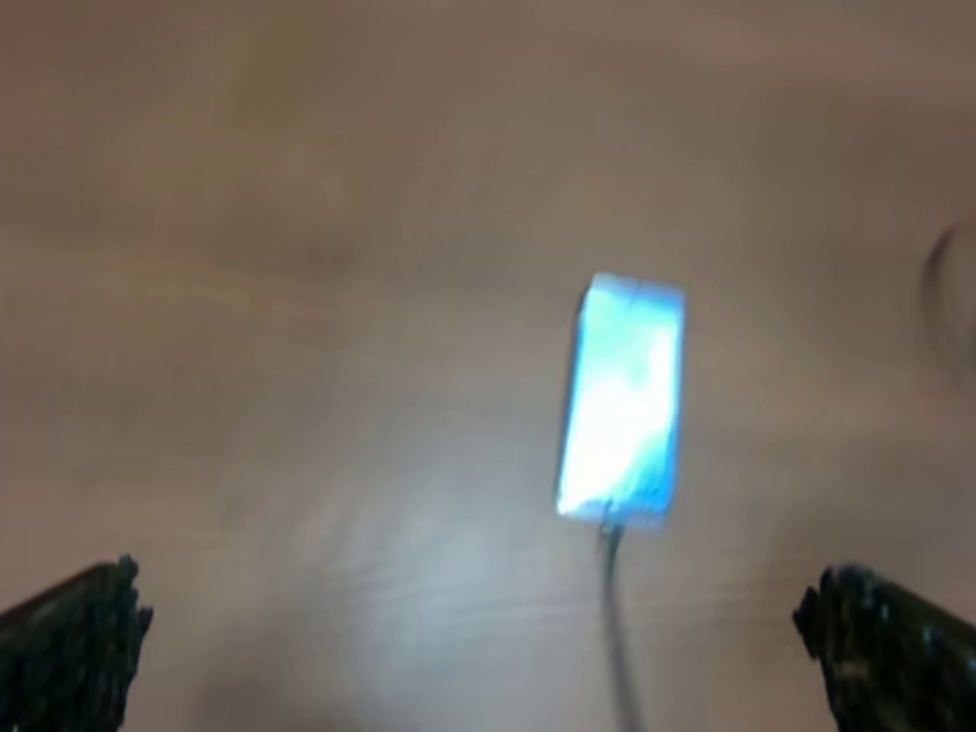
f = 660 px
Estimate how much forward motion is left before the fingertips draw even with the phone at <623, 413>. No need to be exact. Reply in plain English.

The forward distance from the fingertips along the tool axis to the phone at <623, 413> is 33 cm.

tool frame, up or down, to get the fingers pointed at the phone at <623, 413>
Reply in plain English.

To aim directly at the phone at <623, 413>, the end effector must shift, in its own frame, down.

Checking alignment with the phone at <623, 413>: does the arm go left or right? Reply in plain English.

The lateral correction needed for the phone at <623, 413> is to the right.

